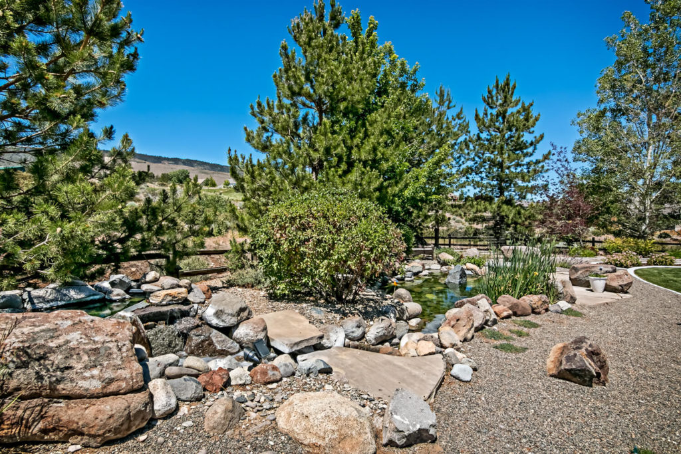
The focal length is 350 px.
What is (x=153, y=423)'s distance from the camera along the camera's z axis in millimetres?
3420

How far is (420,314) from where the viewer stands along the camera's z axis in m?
8.42

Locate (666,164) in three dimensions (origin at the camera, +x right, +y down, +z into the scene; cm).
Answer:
(1814, -348, 1923)

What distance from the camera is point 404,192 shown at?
1340 cm

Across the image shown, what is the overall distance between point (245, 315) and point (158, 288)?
147 inches

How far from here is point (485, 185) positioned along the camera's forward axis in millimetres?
23547

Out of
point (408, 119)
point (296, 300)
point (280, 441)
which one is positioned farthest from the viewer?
point (408, 119)

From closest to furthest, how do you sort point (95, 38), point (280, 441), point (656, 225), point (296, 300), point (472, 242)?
1. point (280, 441)
2. point (95, 38)
3. point (296, 300)
4. point (656, 225)
5. point (472, 242)

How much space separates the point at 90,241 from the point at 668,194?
26.3 m

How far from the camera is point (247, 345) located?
16.6 ft

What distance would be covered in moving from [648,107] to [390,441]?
84.5 ft

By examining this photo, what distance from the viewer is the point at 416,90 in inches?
760

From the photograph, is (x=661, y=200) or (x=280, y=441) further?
(x=661, y=200)

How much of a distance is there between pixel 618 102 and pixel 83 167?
27214mm

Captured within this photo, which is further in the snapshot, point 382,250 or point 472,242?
point 472,242

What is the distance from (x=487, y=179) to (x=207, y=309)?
22.3 meters

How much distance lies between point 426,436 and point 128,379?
9.81 ft

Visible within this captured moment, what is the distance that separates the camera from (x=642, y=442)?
3.54 metres

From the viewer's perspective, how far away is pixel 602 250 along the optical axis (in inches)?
713

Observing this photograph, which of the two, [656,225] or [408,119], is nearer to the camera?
[408,119]

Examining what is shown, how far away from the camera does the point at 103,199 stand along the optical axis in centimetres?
582

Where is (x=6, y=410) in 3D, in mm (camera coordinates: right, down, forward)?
(-2761, 1517, 2857)

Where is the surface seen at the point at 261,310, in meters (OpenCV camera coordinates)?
(-1.55, 1.64, 6.77)
